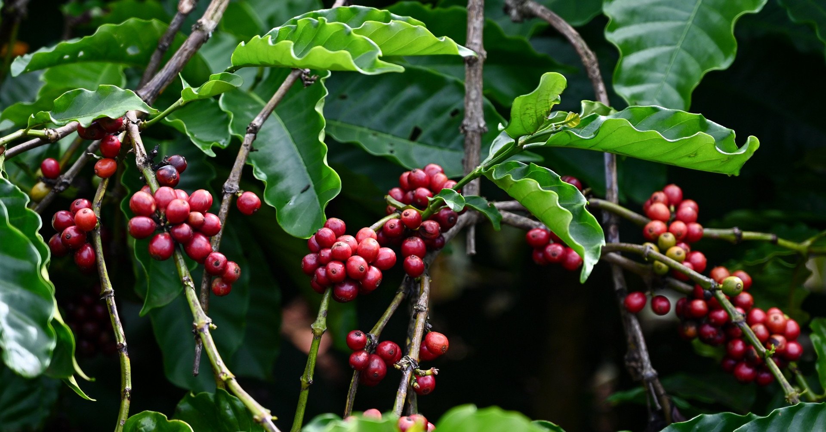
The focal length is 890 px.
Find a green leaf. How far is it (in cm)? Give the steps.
Pixel: (659, 138)
Edge pixels: (525, 146), (755, 149)
Size in pixels = sqrt((755 - 525)^2 + (149 - 146)^2) = 230 px
True size ≈ 13.3 cm
Distance = focal length * true size / size in pixels = 890 * 13.3 / 230 = 51.5 cm
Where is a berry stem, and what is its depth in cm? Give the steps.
Pixel: (413, 344)
Edge pixels: (396, 415), (426, 274)
Size in pixels = sqrt((426 - 396)^2 + (415 - 274)^2) = 144 px
True size ≈ 8.1 cm
Distance = focal length * true size / size in pixels = 890 * 8.1 / 144 = 50.1 cm
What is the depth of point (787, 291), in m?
0.693
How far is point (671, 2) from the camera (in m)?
0.647
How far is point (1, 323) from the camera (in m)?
0.425
